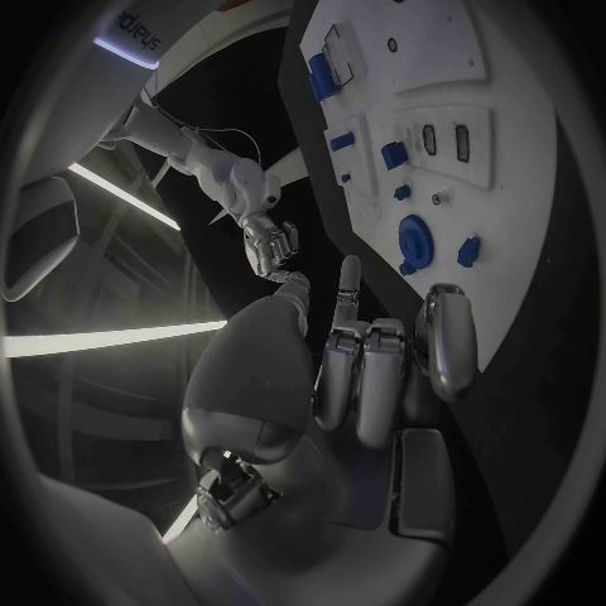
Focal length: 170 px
Point x=309, y=154 lies at roughly 466 mm from the camera.
Point x=184, y=229 lies at roughly 1125 mm from the camera.
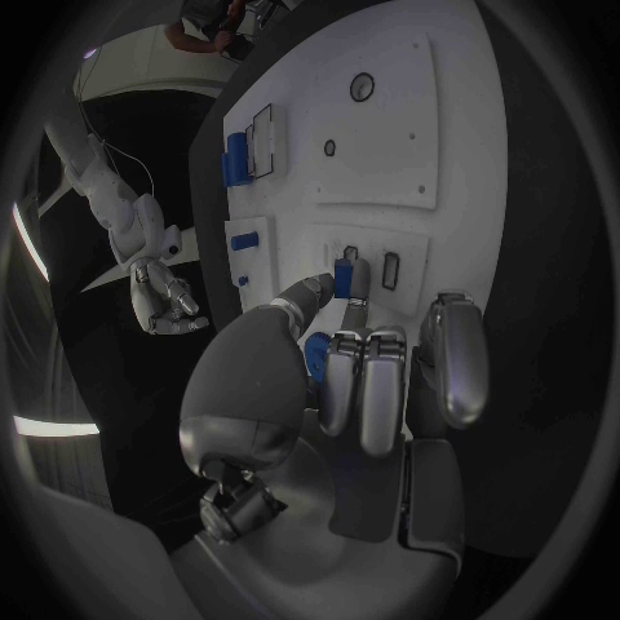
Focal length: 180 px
Point x=456, y=246 lies at roughly 96 mm from the camera.
Point x=384, y=274 lies at roughly 133 mm from the camera.
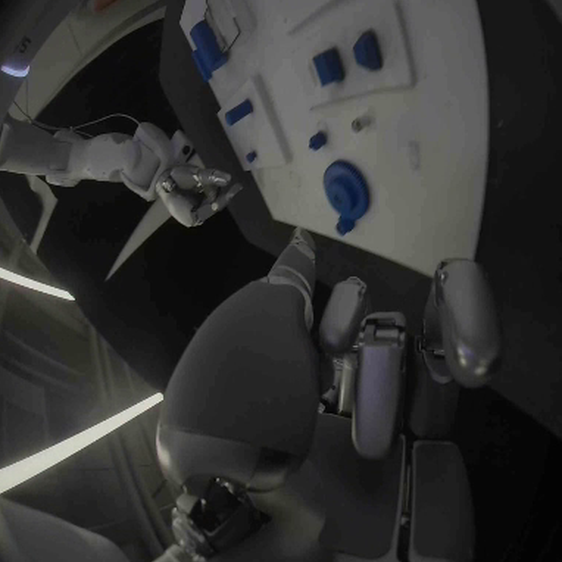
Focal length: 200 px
Point x=214, y=144 lies at roughly 459 mm from the camera.
Point x=144, y=305 lies at roughly 1146 mm from the camera.
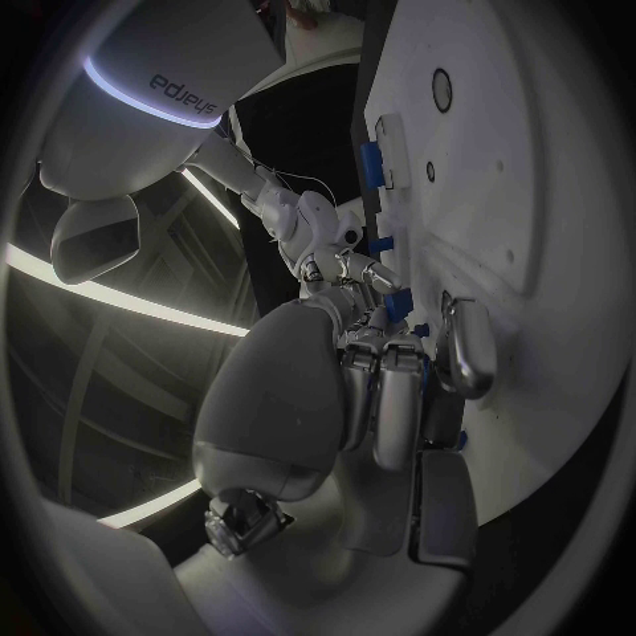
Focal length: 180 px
Point x=204, y=243 lies at roughly 2299 mm from the camera.
Point x=198, y=390 lies at roughly 2217 mm from the camera.
